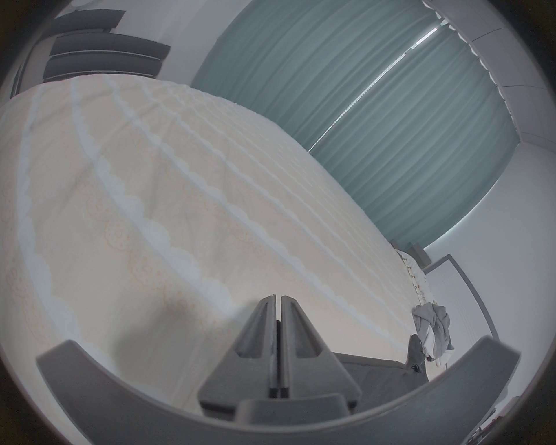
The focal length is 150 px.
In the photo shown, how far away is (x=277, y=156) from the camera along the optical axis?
39.6 centimetres

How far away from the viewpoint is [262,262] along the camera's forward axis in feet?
0.444

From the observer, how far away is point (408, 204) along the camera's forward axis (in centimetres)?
125.3

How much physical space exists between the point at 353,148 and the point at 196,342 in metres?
1.589

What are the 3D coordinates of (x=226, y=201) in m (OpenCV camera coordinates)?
(-0.054, -0.022, 0.153)

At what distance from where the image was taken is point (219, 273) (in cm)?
10.2

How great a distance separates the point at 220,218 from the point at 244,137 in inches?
10.81

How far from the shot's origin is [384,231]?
1.468m

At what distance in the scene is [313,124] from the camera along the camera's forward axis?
4.143 feet

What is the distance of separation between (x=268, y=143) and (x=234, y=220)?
0.377 meters

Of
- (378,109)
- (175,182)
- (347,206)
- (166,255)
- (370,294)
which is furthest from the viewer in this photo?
(378,109)

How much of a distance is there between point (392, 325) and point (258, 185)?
39.4 cm

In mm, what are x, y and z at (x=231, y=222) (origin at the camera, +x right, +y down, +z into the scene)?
(-44, -1, 140)

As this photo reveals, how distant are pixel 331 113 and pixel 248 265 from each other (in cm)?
157.2

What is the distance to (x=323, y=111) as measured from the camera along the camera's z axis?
46.24 inches

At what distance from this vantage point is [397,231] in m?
1.421

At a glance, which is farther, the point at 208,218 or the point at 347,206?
the point at 347,206

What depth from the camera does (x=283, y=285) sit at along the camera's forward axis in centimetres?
13.4

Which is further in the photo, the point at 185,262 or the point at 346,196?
the point at 346,196

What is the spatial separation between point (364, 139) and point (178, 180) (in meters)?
1.550

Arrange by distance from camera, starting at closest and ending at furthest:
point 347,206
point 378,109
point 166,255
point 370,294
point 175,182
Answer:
point 166,255, point 175,182, point 370,294, point 347,206, point 378,109

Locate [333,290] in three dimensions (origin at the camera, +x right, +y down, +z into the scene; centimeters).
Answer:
(7.3, 8.7, 17.8)

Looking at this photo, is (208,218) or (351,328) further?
(351,328)
